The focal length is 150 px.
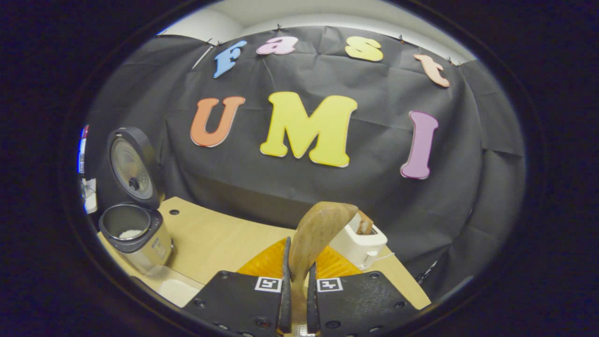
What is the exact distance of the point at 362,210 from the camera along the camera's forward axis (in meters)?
0.585

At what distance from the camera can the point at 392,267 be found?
424 millimetres

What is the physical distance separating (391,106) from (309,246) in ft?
2.205

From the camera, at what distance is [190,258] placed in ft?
1.145

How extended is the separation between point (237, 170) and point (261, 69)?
0.595 meters

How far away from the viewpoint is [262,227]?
66.2 cm

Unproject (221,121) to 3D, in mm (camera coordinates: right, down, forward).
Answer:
(-366, -340, 632)

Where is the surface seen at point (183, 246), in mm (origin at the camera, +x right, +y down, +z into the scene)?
(-402, 256, 390)

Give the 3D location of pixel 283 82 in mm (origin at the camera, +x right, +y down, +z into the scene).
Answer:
(-57, -518, 562)

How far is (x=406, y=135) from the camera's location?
466mm

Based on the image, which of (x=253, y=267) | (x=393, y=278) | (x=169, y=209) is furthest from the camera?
(x=169, y=209)

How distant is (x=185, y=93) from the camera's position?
23.95 inches

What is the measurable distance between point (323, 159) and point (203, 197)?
0.646m

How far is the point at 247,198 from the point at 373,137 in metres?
0.589

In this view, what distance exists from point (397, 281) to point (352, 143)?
1.987 ft

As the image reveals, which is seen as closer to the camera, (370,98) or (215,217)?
(370,98)

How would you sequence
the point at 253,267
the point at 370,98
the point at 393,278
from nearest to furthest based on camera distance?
the point at 253,267, the point at 393,278, the point at 370,98

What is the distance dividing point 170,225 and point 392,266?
0.944 metres

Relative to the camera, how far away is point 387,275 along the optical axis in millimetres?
377

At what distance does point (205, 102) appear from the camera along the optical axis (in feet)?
2.081

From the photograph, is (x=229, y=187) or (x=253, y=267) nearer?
(x=253, y=267)

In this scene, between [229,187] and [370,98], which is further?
[229,187]

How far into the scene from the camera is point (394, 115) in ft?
1.544
